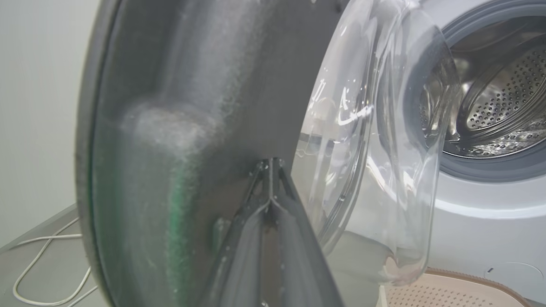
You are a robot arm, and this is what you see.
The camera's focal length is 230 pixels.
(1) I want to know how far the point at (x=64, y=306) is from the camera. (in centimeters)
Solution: 54.5 centimeters
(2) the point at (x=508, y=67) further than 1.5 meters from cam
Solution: nope
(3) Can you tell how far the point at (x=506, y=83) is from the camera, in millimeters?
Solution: 653 millimeters
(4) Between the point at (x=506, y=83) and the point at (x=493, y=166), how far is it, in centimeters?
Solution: 39.7 centimeters
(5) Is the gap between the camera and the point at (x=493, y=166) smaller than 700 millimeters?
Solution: yep
